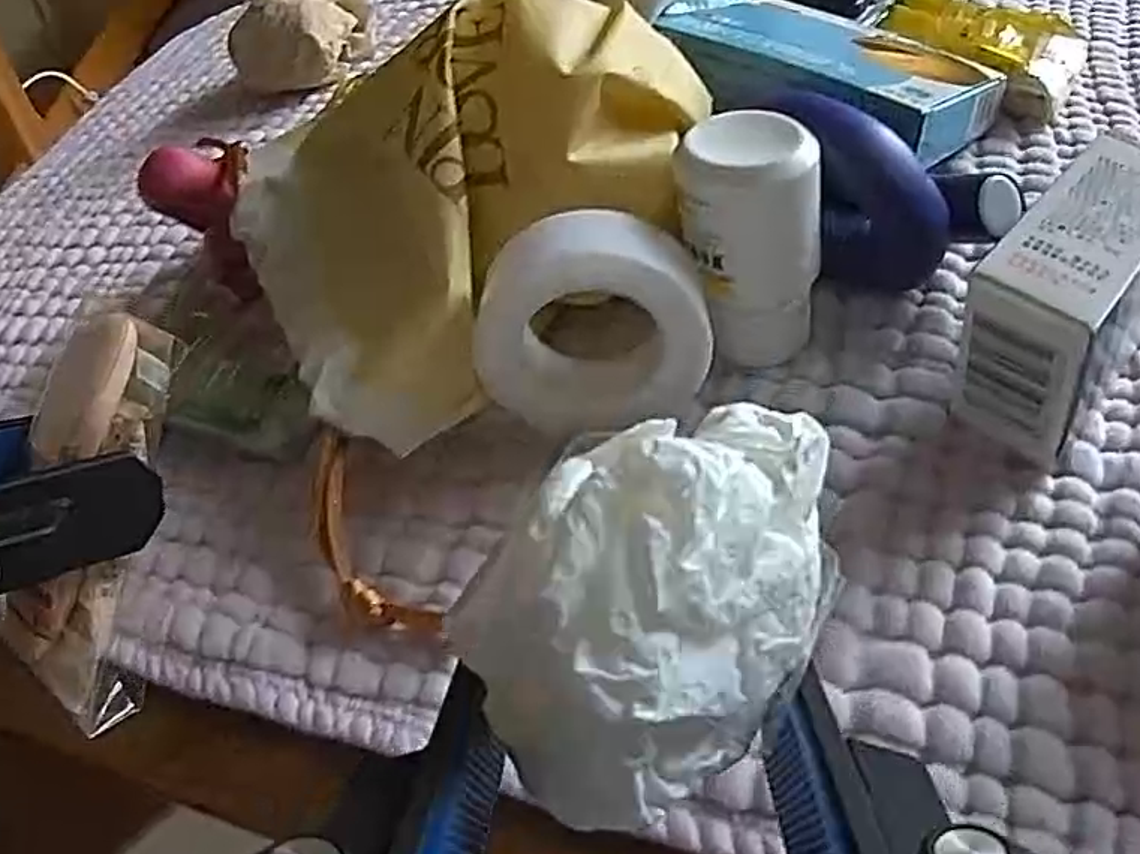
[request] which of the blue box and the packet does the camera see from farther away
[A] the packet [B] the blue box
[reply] [B] the blue box
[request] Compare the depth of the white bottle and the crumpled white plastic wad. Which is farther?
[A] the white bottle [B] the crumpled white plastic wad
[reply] [A] the white bottle
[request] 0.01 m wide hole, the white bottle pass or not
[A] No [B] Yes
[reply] [A] No
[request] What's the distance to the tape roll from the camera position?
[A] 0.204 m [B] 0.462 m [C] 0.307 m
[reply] [A] 0.204 m
